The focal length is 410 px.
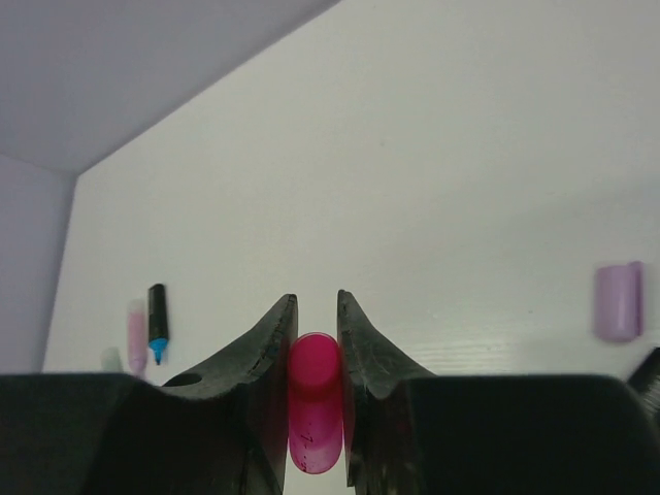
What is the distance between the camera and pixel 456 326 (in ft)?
0.904

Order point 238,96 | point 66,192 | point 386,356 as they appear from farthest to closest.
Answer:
1. point 66,192
2. point 238,96
3. point 386,356

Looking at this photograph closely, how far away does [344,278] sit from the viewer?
0.341m

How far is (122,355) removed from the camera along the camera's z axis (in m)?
0.519

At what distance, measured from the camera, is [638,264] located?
0.730 ft

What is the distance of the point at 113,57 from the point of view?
504 mm

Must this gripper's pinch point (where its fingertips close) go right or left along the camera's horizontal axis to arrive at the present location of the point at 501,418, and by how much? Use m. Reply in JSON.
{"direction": "right", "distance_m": 0.019}

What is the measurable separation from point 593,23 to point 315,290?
28.1 cm

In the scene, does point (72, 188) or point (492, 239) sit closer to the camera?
point (492, 239)

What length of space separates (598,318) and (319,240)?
22.1 cm

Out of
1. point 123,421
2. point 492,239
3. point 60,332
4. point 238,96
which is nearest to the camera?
point 123,421

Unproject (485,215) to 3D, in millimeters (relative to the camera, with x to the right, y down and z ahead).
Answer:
(106, -25, 282)

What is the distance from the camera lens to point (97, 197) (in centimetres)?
69.5

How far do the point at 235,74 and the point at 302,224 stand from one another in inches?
10.47

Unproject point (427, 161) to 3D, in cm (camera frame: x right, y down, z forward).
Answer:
(7.5, -7.0, 32.2)

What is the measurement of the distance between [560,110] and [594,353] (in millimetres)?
157

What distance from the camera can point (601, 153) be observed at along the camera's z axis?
24.8cm

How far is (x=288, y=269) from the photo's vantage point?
0.382 m

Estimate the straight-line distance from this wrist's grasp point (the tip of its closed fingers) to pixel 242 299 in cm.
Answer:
27.5

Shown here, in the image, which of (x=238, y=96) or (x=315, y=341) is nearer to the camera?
(x=315, y=341)

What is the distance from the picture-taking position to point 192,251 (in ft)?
1.586

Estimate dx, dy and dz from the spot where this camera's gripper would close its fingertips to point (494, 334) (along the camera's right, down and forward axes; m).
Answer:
(0.109, 0.035, 0.110)

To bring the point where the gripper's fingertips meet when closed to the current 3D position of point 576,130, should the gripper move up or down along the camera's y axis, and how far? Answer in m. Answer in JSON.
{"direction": "up", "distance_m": 0.097}

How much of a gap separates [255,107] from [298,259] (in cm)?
21.4

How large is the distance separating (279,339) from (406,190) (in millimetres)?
249

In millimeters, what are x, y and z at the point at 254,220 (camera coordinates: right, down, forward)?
(-82, -32, 430)
